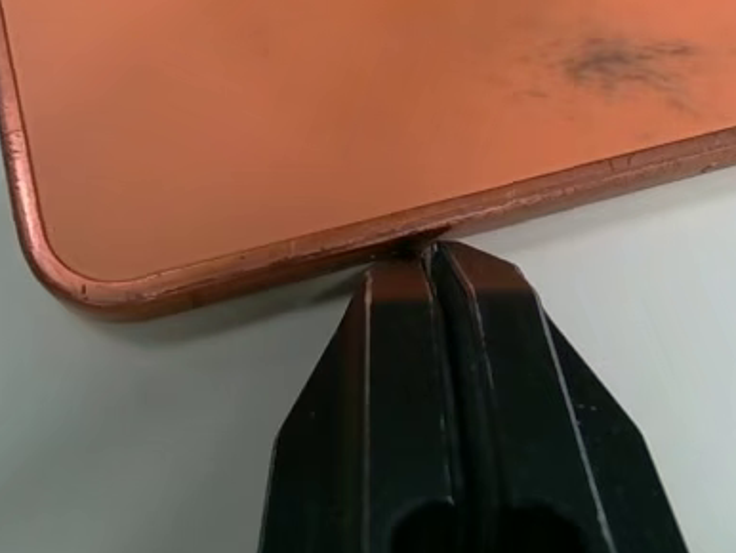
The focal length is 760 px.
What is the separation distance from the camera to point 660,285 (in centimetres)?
11.2

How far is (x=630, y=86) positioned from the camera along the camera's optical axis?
0.103 m

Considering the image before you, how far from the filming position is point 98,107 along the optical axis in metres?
0.092

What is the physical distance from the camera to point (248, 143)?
9.3 cm

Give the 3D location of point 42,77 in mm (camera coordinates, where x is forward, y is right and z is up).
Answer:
(92, -40, 25)

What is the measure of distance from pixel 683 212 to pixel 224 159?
72 mm

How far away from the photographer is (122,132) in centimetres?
9.1

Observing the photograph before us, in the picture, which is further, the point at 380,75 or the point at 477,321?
the point at 380,75

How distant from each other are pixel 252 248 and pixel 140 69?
0.028m

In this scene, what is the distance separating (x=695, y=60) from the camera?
0.346 ft

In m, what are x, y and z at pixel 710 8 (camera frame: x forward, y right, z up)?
(0.109, 0.051, 0.040)

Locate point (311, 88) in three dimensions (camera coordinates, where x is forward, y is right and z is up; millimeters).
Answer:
(97, -7, 24)

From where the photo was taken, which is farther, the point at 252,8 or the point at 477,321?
the point at 252,8

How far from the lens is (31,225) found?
8.7 centimetres

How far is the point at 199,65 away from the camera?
95mm

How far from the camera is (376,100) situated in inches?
3.84

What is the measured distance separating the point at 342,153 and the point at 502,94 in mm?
24

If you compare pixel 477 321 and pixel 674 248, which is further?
pixel 674 248

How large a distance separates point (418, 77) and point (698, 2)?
4.6 centimetres

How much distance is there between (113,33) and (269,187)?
0.095 ft
